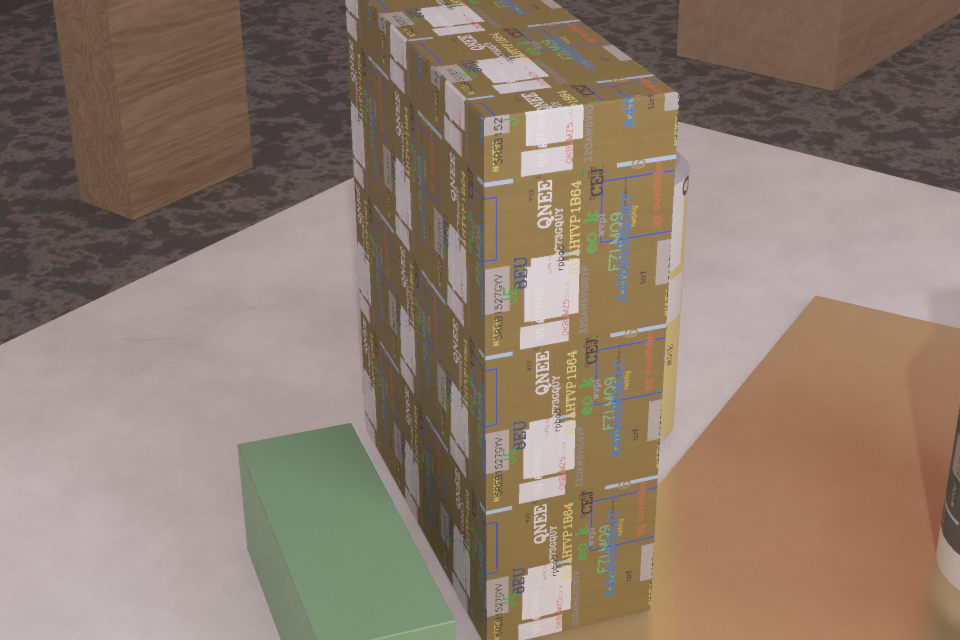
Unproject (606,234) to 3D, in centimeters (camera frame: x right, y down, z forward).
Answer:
(4.2, -2.8, 51.8)

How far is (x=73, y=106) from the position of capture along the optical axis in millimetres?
2713

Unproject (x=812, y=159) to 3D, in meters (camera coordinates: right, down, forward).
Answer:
(0.211, -0.102, 1.001)

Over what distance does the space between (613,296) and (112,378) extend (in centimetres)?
32.6

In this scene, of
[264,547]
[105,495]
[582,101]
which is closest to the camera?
[582,101]

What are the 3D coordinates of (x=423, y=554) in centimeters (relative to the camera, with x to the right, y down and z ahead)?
(-2.3, 9.5, 63.9)

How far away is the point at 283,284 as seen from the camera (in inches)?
33.55

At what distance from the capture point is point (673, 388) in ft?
2.294

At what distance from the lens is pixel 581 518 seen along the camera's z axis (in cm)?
56.9

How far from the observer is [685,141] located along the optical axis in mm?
1029

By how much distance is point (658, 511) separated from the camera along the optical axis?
0.660m

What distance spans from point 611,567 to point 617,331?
0.329ft

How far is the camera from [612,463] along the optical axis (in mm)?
563

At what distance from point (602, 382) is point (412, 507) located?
14.4 cm

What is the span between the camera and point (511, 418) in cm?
53.8

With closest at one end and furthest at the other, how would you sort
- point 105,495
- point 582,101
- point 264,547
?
point 582,101, point 264,547, point 105,495

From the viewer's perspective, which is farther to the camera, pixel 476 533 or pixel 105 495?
pixel 105 495

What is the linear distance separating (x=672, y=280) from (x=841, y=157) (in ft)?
7.863

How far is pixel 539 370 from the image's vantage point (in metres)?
0.533

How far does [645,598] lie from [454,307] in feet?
0.461

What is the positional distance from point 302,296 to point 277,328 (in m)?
0.037

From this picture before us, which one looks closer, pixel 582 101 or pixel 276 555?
pixel 582 101

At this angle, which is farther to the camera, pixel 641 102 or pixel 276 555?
pixel 276 555
